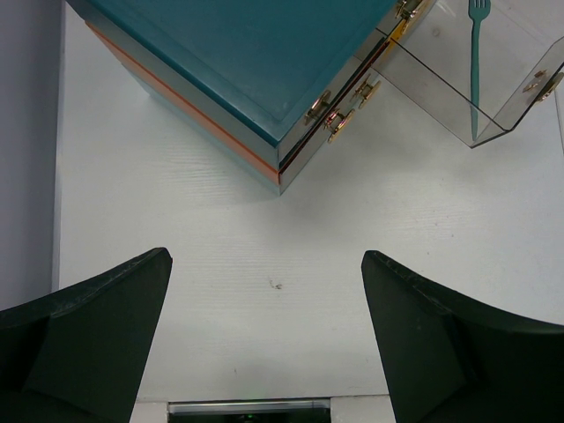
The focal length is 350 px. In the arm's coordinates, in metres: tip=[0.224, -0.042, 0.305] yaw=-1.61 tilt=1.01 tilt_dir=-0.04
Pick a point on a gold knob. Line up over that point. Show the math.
Gold knob: pixel (337, 118)
Spot straight below the gripper: (273, 260)
Gap right in the image ≈ 0.062 m
Gap up in the image ≈ 0.136 m
Image right, in the arm's axes = (cos(yaw), sin(yaw)) = (cos(-1.61), sin(-1.61)) = (-0.039, -0.999)
Image up, in the arm's axes = (-sin(yaw), cos(yaw)) = (0.999, -0.039)
Move = gap right × image right + gap up × image up = 0.062 × (-0.039, -0.999) + 0.136 × (0.999, -0.039) = (0.133, -0.067) m
Goal = tip + move = (0.224, -0.042) + (0.133, -0.067) = (0.357, -0.109) m
Distance to move = √(0.133² + (-0.067)²) = 0.149 m
Lined up to begin with (within 0.02 m)? 0.149 ≥ 0.02, so no
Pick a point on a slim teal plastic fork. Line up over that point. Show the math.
Slim teal plastic fork: pixel (477, 12)
Spot straight below the gripper: (273, 260)
Gap right in the image ≈ 0.223 m
Gap up in the image ≈ 0.272 m
Image right, in the arm's axes = (cos(yaw), sin(yaw)) = (cos(-1.61), sin(-1.61)) = (-0.039, -0.999)
Image up, in the arm's axes = (-sin(yaw), cos(yaw)) = (0.999, -0.039)
Move = gap right × image right + gap up × image up = 0.223 × (-0.039, -0.999) + 0.272 × (0.999, -0.039) = (0.263, -0.233) m
Goal = tip + move = (0.224, -0.042) + (0.263, -0.233) = (0.487, -0.275) m
Distance to move = √(0.263² + (-0.233)²) = 0.351 m
Lined up to begin with (within 0.02 m)? 0.351 ≥ 0.02, so no
